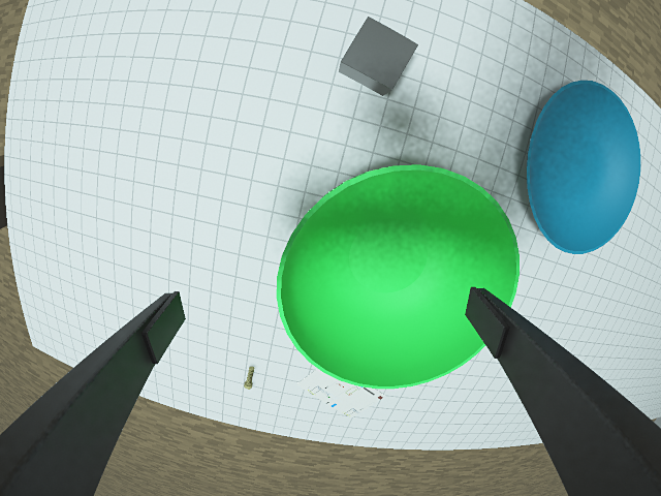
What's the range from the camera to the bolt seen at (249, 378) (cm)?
31.3cm

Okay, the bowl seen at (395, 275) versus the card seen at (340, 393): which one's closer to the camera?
The bowl

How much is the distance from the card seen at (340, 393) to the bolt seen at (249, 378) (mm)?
100mm

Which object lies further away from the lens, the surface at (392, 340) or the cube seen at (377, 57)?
The surface at (392, 340)

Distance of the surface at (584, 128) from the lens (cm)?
22.4cm

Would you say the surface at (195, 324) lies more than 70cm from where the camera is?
No

